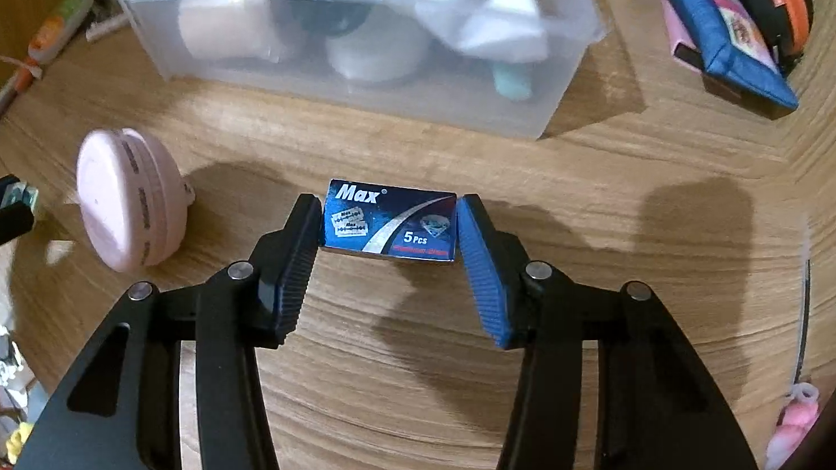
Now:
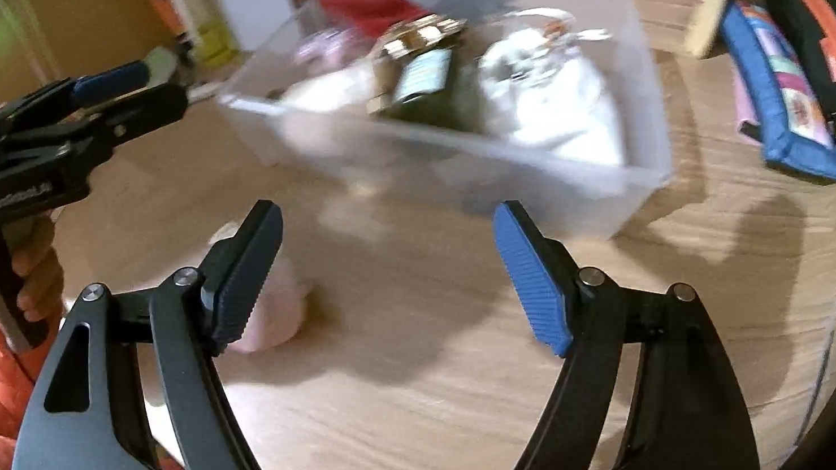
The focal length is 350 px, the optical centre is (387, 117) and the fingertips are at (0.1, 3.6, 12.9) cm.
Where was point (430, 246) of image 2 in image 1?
[333, 145]
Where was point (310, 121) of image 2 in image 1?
out of view
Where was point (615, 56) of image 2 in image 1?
out of view
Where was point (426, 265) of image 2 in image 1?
[328, 166]
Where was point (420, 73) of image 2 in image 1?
out of view
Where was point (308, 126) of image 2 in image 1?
[202, 3]
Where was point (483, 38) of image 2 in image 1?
out of view
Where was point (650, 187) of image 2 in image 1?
[579, 46]
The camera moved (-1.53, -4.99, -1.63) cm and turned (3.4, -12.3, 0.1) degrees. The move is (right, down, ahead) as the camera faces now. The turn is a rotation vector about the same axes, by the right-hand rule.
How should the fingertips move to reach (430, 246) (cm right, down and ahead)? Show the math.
Same point in image 1: (333, 145)
Lens distortion: too large to triangulate
Depth by eye ≈ 19.2 cm
Right of the camera ≈ 2.5 cm
Down from the camera ≈ 7.4 cm
Offset = (right, down, depth) − fingertips = (2.5, 7.4, 19.2) − (0.1, 3.6, 12.9) = (2.4, 3.8, 6.3) cm
Is that point where the fingertips would close? no
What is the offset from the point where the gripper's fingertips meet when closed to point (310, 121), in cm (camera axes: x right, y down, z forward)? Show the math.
Same point in image 1: out of view, so can't triangulate
Depth by eye ≈ 18.3 cm
Right of the camera = (x − centre x) × depth / focal length = (310 − 387) × 18.3 / 350 = -4.0 cm
Down from the camera = (y − centre y) × depth / focal length = (121 − 117) × 18.3 / 350 = 0.2 cm
Offset = (right, down, depth) − fingertips = (-4.0, 0.2, 18.3) − (0.1, 3.6, 12.9) = (-4.1, -3.4, 5.4) cm
Is that point where the fingertips would close? no
